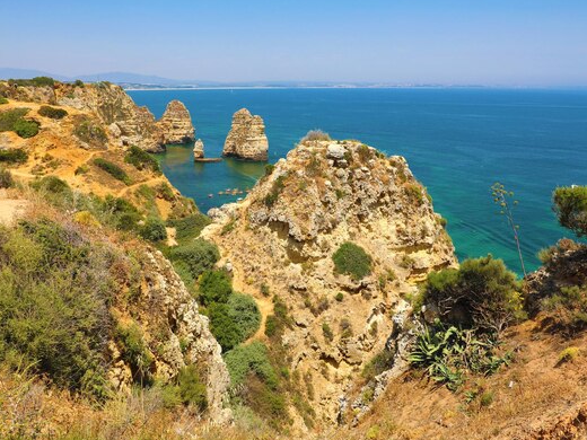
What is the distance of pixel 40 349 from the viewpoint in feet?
23.4

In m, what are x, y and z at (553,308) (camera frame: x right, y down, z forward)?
(7.73, 2.63, 11.74)

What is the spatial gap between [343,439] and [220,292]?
1175cm

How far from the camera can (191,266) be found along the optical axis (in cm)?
2237

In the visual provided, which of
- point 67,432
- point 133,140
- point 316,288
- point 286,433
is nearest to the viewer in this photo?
point 67,432

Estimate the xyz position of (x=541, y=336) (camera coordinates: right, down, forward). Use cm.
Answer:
(707, 333, 1127)

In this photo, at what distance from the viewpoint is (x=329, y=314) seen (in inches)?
829

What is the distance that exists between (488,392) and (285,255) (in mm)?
14042

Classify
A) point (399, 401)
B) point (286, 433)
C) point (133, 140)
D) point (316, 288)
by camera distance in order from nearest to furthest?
1. point (399, 401)
2. point (286, 433)
3. point (316, 288)
4. point (133, 140)

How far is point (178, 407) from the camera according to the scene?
30.7 ft

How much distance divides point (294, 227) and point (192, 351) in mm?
11408

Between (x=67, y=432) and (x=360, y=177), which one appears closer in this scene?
(x=67, y=432)

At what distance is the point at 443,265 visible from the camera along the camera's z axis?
25.6 m

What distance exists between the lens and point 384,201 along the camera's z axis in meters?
25.4

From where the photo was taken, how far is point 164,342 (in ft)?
33.6

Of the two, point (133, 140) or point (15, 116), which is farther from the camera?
point (133, 140)

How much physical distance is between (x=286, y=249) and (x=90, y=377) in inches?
612

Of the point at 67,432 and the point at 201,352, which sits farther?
the point at 201,352

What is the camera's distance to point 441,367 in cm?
1172

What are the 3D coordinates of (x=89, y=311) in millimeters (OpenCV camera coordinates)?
(-4148, 1876, 8186)

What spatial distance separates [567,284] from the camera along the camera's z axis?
41.9ft

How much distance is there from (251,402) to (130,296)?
348 inches

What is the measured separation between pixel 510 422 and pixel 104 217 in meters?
12.7
